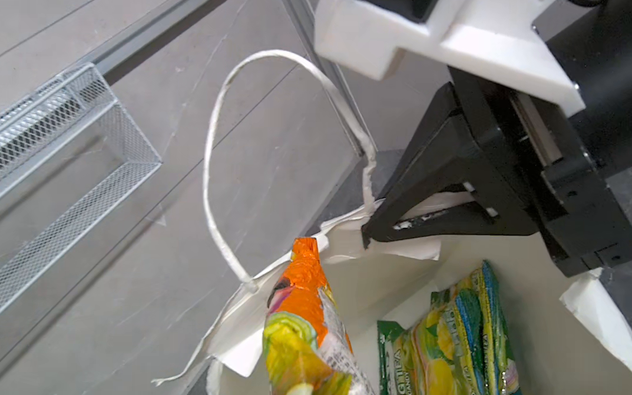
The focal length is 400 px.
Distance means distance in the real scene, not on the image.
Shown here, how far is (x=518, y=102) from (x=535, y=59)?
0.76 inches

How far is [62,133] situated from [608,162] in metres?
0.53

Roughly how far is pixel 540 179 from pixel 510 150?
0.02 meters

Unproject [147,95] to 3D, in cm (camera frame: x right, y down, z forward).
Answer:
(-25.4, -14.2, 59.1)

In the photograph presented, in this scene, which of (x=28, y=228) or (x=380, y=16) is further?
(x=28, y=228)

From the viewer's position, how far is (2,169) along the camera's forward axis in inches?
17.58

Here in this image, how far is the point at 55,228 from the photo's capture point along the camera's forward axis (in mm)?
473

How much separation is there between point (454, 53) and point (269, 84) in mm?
651

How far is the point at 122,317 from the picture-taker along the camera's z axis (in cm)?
56.0

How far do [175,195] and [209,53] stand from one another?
0.23m

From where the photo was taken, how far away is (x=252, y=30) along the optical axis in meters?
0.72

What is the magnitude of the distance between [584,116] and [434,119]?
55 mm

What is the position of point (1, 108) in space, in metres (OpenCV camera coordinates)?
(-0.380, -0.100, 0.467)

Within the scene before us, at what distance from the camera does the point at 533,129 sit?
5.91 inches

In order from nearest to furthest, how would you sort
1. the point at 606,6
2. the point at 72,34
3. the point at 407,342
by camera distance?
1. the point at 606,6
2. the point at 407,342
3. the point at 72,34

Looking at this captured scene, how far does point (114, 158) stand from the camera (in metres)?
0.56

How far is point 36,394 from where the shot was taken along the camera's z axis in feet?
1.59

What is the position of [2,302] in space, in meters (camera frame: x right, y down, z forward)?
(-0.314, 0.099, 0.379)

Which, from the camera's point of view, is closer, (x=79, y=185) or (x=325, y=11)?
(x=325, y=11)

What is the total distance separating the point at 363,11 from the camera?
12.4cm

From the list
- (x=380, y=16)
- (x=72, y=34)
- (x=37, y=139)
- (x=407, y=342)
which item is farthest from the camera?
(x=72, y=34)

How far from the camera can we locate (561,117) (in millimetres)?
142

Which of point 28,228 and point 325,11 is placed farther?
point 28,228
